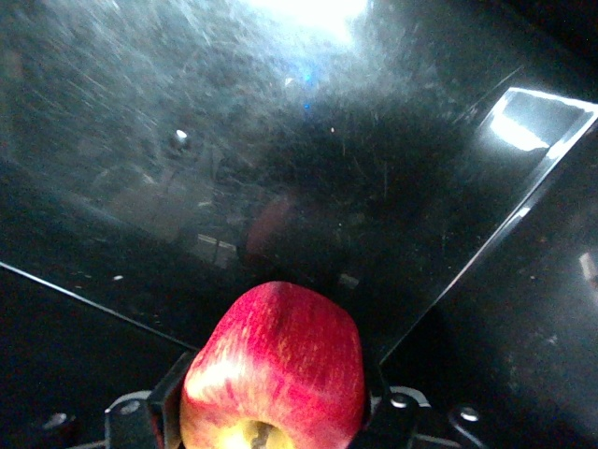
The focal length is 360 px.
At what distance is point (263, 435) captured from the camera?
116mm

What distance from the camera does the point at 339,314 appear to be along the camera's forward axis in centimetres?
14.7

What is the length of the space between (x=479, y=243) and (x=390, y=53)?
3.92 inches

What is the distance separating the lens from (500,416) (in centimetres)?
14.1

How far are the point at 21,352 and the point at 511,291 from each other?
0.230 m

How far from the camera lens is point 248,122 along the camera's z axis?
0.161 meters

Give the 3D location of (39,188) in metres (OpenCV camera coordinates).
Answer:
(-0.130, -0.020, 0.178)

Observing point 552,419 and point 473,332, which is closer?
point 552,419

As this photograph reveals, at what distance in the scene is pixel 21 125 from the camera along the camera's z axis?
165mm

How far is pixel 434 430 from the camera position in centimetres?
10.4

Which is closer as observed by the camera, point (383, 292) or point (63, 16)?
point (63, 16)

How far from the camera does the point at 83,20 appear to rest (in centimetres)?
14.6

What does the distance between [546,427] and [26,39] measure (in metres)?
0.250

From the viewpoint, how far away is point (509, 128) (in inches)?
6.09

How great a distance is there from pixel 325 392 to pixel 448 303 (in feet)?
0.340

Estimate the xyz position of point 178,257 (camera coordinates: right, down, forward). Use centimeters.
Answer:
(-6.5, 1.5, 19.1)

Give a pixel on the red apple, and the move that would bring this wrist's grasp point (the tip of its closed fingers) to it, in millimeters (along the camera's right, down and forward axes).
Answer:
(276,360), offset (2, -22, -54)
